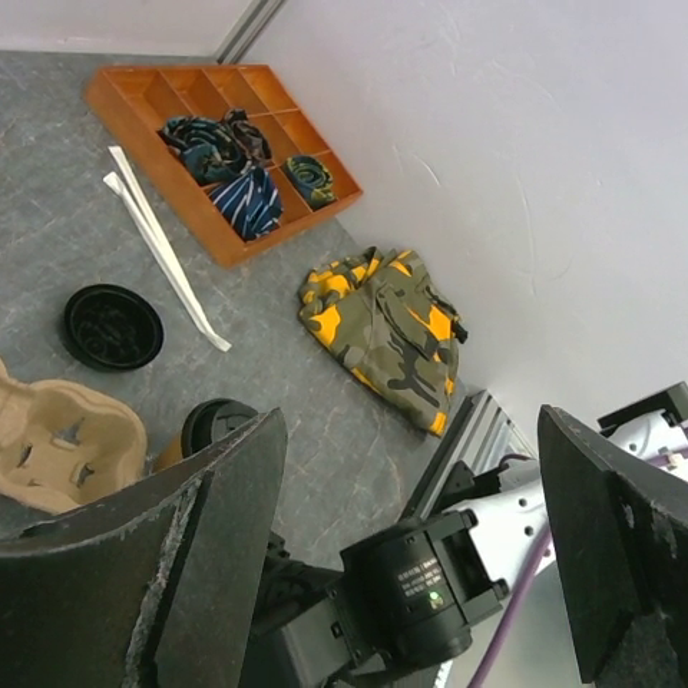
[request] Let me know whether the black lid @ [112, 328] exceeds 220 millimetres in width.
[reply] no
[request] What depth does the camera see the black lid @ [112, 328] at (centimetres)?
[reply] 54.0 centimetres
